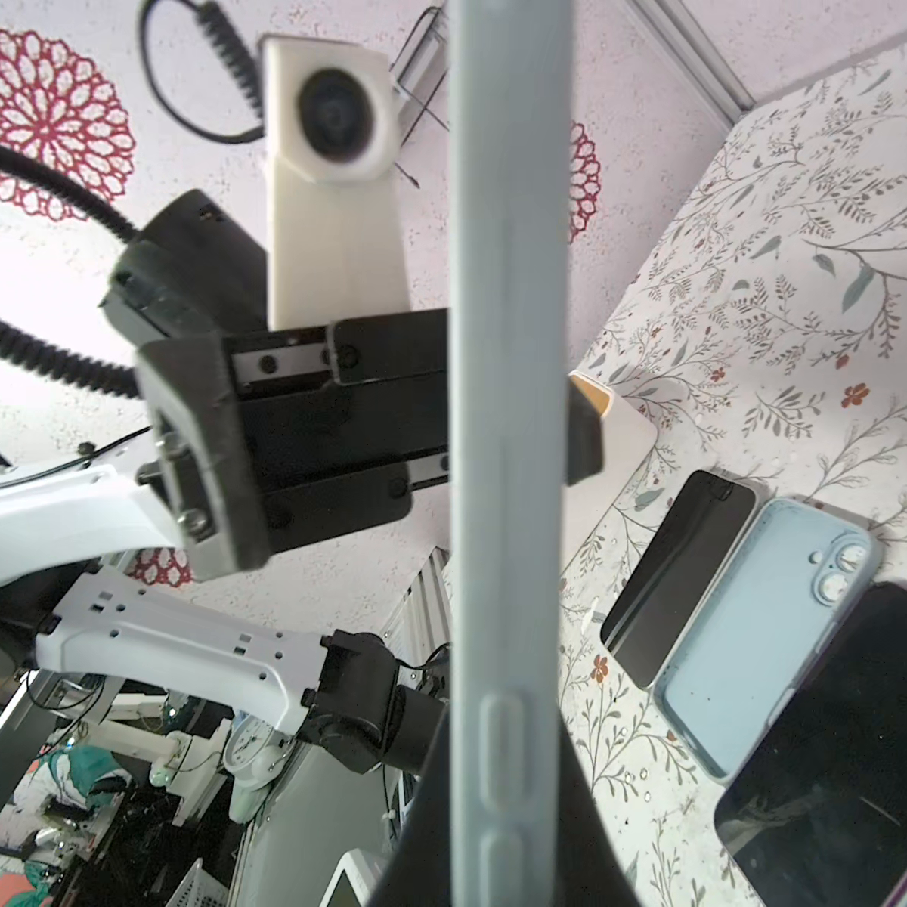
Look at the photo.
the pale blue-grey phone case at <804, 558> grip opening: 0.071 m
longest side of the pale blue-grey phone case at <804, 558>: 0.151 m
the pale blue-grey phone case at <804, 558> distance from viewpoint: 0.297 m
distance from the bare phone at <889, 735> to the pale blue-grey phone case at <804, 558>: 0.094 m
